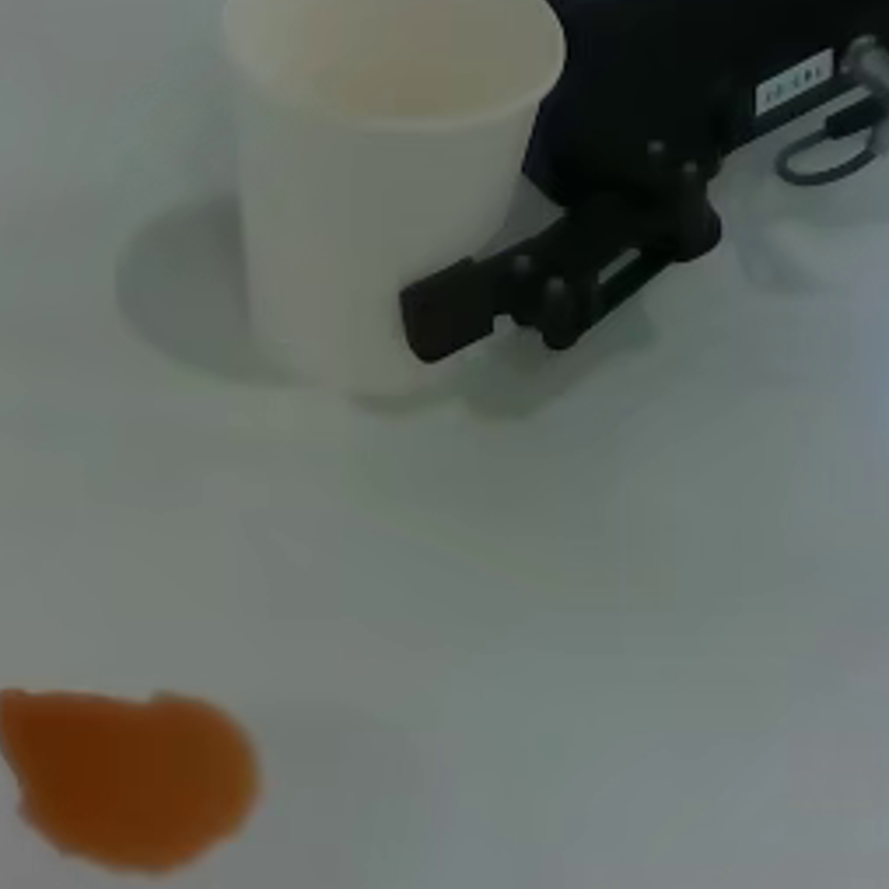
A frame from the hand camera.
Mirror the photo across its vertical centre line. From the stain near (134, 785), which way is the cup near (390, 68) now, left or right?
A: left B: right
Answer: A
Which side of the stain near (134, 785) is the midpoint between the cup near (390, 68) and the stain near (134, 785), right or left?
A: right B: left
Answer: A
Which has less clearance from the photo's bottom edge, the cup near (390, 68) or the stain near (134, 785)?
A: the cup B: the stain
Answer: B
